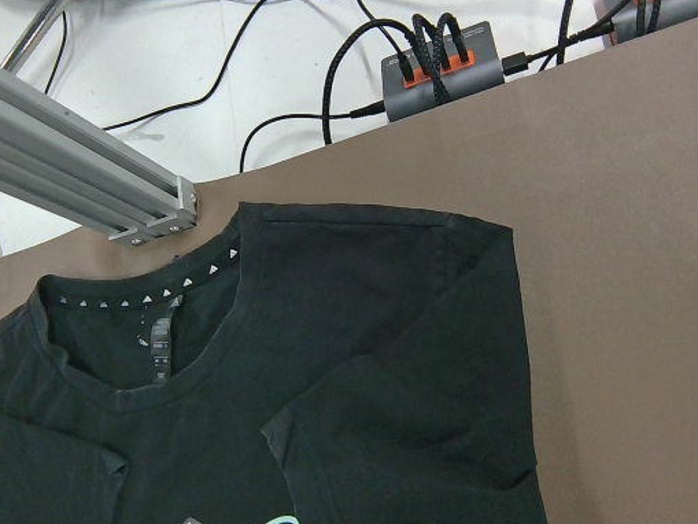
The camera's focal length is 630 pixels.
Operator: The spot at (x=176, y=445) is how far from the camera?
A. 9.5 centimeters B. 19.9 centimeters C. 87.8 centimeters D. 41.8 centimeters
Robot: D
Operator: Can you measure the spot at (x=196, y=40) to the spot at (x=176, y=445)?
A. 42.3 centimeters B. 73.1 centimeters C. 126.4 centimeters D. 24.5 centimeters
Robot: A
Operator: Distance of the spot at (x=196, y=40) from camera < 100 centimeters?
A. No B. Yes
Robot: B
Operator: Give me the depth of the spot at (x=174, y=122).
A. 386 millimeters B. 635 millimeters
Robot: B
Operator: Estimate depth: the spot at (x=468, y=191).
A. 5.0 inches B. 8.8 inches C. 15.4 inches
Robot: C
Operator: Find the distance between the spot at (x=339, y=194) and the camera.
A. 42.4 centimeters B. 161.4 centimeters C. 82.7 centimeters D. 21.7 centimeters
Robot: A
